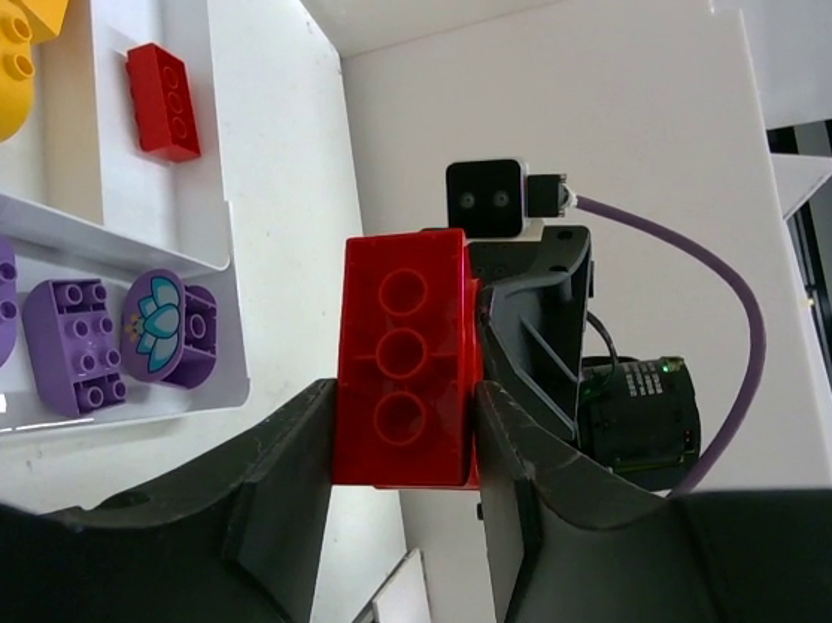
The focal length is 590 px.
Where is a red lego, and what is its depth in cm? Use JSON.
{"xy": [160, 93], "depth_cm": 34.7}
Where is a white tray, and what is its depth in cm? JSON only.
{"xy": [84, 204], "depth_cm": 27.5}
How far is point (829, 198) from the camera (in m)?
3.33
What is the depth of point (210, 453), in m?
0.10
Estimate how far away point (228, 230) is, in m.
0.37
